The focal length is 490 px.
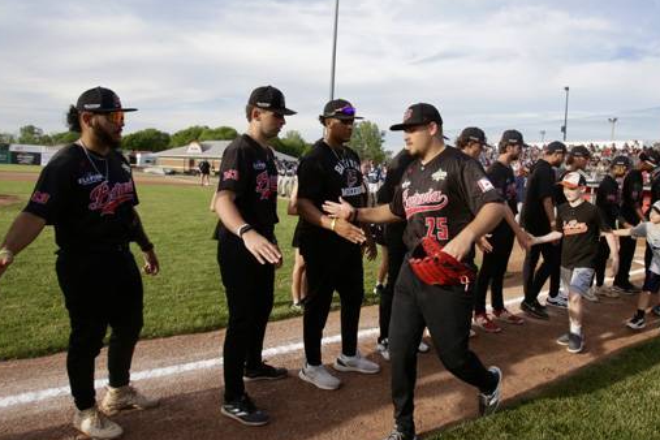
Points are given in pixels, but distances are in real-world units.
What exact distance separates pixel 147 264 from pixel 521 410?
3045 mm

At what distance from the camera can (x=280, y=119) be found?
11.8 feet

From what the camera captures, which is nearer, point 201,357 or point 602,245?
point 201,357

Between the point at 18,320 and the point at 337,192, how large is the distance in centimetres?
390

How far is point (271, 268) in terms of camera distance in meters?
3.59

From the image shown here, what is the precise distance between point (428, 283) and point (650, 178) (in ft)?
22.6

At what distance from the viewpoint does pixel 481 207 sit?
2.87 meters

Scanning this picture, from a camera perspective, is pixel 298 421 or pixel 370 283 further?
pixel 370 283

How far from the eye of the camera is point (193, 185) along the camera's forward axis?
3437cm

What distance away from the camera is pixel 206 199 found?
22705 mm

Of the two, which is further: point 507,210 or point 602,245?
point 602,245

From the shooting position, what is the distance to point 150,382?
424 cm

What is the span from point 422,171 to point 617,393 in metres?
2.52

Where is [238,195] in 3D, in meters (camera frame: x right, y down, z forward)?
(-0.60, -0.17, 3.40)

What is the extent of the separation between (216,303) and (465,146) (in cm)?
358

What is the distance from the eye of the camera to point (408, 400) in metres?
3.10

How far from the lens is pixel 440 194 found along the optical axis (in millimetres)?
3036

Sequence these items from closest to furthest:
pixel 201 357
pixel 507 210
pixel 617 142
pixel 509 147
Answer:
1. pixel 507 210
2. pixel 201 357
3. pixel 509 147
4. pixel 617 142

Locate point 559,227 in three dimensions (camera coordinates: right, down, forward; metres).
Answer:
(2.65, 0.08, 5.46)

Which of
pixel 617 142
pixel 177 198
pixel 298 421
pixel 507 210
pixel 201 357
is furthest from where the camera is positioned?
pixel 617 142

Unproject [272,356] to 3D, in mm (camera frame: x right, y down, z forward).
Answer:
(-515, 1270, 4808)

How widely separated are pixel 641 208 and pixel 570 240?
3312mm

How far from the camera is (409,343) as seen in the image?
310 centimetres
